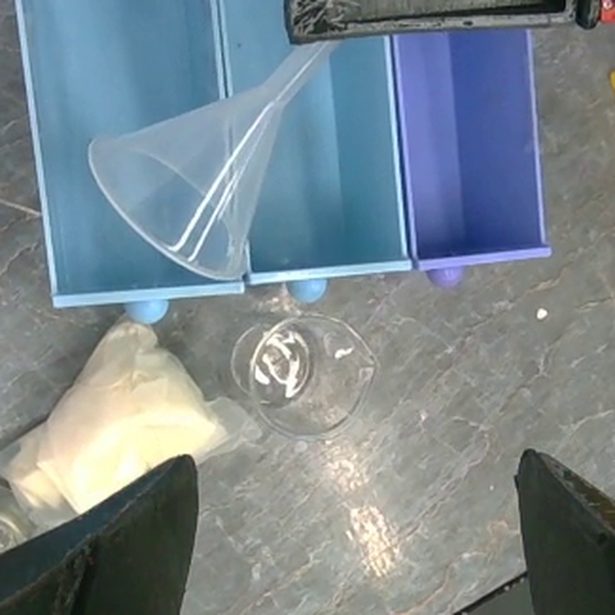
1. Which half of a mirrored copy of this photo contains the funnel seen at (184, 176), left or right?
a) right b) left
a
2. If air were blown at the funnel from the photo's middle outward, which way would the funnel be pushed, left or right?
a) right b) left
b
